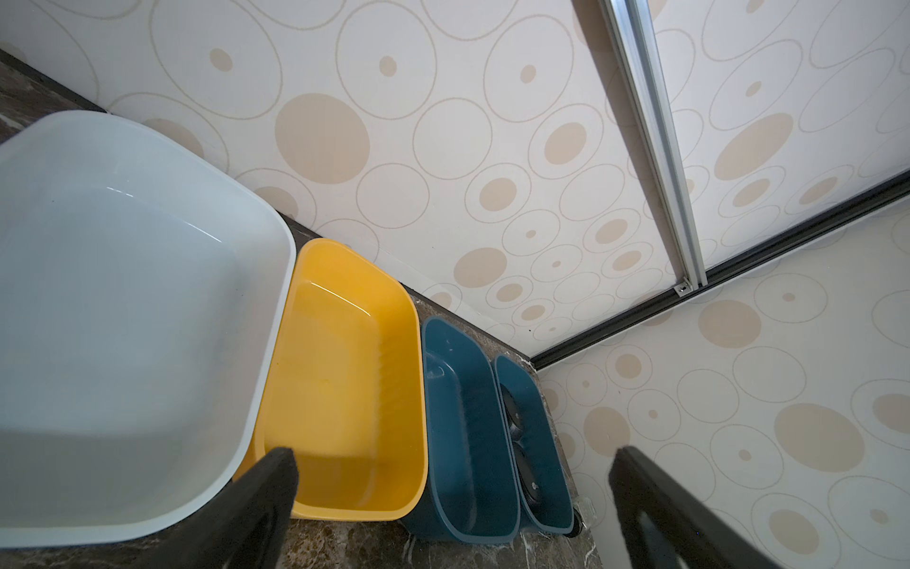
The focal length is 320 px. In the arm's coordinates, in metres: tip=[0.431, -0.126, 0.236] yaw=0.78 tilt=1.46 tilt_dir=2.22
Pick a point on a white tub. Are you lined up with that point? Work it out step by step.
White tub: pixel (147, 255)
Where the gripper would land if it went straight down: below the image
Offset right in the image ≈ -0.129 m
Offset up in the image ≈ 0.174 m
Image right, in the arm's axes = (cos(yaw), sin(yaw)) = (cos(0.78), sin(0.78)) = (0.711, 0.703)
Image up, in the arm's axes = (-sin(yaw), cos(yaw)) = (-0.703, 0.711)
Move = offset right * image right + offset up * image up = -0.129 * (0.711, 0.703) + 0.174 * (-0.703, 0.711) = (-0.214, 0.033) m
New position = tip + move = (0.431, -0.126) + (-0.214, 0.033) = (0.217, -0.093) m
Length of the move = sqrt((-0.214)^2 + 0.033^2) = 0.217 m
Lined up (within 0.02 m)? 0.217 >= 0.02, so no
